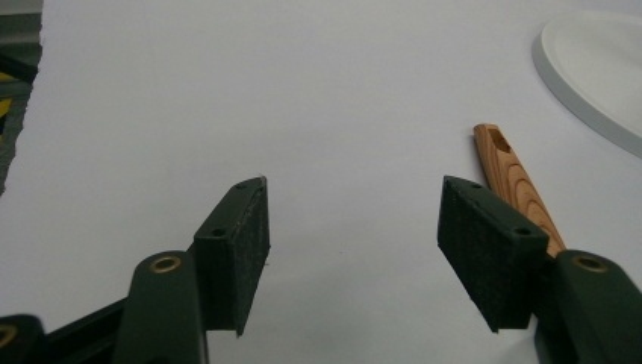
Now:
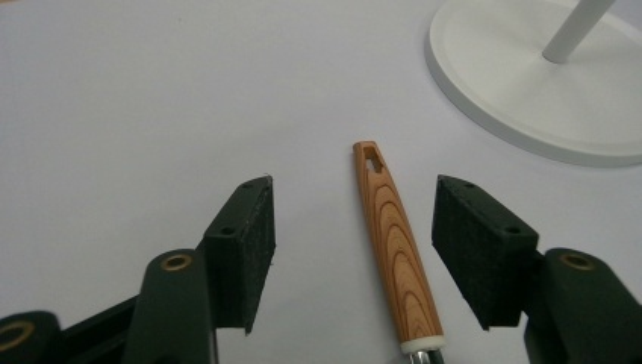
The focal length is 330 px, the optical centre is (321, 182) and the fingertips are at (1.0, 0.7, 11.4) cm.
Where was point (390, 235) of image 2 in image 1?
[530, 210]
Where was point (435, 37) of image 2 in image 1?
[546, 41]
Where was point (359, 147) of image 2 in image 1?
[483, 129]
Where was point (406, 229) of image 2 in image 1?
[543, 207]
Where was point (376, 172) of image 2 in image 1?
[504, 151]
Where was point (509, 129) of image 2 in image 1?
[630, 135]
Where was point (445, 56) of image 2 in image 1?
[558, 60]
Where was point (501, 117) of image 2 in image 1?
[618, 120]
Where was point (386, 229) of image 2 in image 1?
[525, 204]
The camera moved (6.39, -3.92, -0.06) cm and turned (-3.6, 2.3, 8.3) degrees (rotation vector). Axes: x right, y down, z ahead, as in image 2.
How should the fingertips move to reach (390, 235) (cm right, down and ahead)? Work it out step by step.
Same point in image 1: (530, 210)
Lens distortion: small
Without the rotation = (530, 210) rotated by (3.6, -2.3, -8.3) degrees = (512, 160)
Disparity in x = 512 - 390 = 122 px
Pixels from centre = 512 - 321 = 191 px
Depth = (focal length · move right - pixels from centre · move ahead) / disparity = (330 · 6.39 - 191 · (-0.06)) / 122 = (2108.7 - (-11.46)) / 122 = 2120.16 / 122 = 17.4 cm
Right of the camera = (x - centre x) · depth / focal length = (390 - 321) · 17.4 / 330 = 3.6 cm
Down from the camera = (y - centre y) · depth / focal length = (235 - 182) · 17.4 / 330 = 2.8 cm
Offset = (right, down, depth) - fingertips = (3.6, 2.8, 17.4) - (1.0, 0.7, 11.4) = (2.6, 2.1, 6.0) cm
Between the fingers? no
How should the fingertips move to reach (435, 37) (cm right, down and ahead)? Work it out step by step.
Same point in image 1: (546, 41)
Lens distortion: small
Without the rotation = (546, 41) rotated by (3.6, -2.3, -8.3) degrees = (510, -11)
Disparity in x = 510 - 435 = 75 px
Pixels from centre = 510 - 321 = 189 px
Depth = (focal length · move right - pixels from centre · move ahead) / disparity = (330 · 6.39 - 189 · (-0.06)) / 75 = (2108.7 - (-11.34)) / 75 = 2120.04 / 75 = 28.3 cm
Right of the camera = (x - centre x) · depth / focal length = (435 - 321) · 28.3 / 330 = 9.8 cm
Down from the camera = (y - centre y) · depth / focal length = (37 - 182) · 28.3 / 330 = -12.4 cm
Offset = (right, down, depth) - fingertips = (9.8, -12.4, 28.3) - (1.0, 0.7, 11.4) = (8.8, -13.1, 16.9) cm
Between the fingers? no
